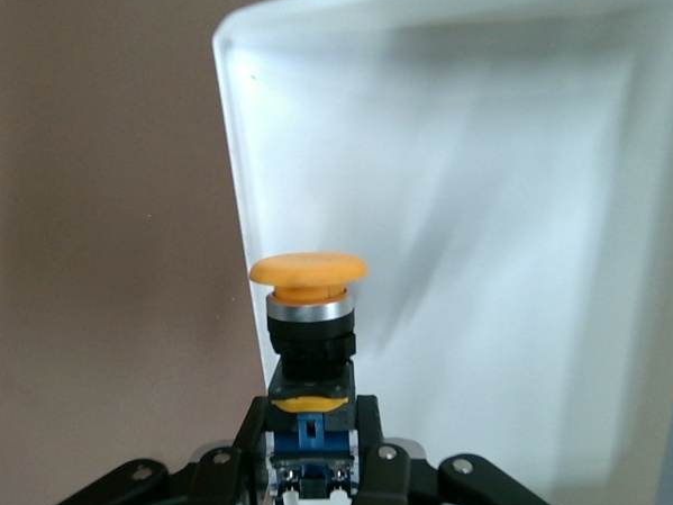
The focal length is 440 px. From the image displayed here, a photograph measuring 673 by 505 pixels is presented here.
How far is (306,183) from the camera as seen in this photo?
268 mm

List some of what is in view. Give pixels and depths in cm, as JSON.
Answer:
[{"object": "yellow cap", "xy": [308, 271], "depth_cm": 13.9}]

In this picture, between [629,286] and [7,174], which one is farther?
[7,174]

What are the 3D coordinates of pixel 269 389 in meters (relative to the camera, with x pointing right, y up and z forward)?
(-0.021, -0.043, 0.135)

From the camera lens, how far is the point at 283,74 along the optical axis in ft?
0.839

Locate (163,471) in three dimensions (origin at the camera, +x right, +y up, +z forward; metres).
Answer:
(-0.044, -0.056, 0.109)

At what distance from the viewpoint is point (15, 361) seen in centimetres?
40.7

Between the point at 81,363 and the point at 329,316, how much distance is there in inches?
14.57

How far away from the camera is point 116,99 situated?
0.353 metres

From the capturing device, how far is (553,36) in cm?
24.8

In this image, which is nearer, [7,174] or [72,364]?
[7,174]

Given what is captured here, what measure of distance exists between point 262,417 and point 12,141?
355 millimetres

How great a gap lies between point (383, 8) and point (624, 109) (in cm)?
16.9

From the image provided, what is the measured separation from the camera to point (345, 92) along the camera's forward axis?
0.258 metres

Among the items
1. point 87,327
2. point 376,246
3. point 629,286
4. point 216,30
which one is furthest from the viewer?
point 87,327

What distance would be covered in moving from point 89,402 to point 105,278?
127mm

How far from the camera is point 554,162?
271mm

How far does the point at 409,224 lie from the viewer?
27.8 centimetres
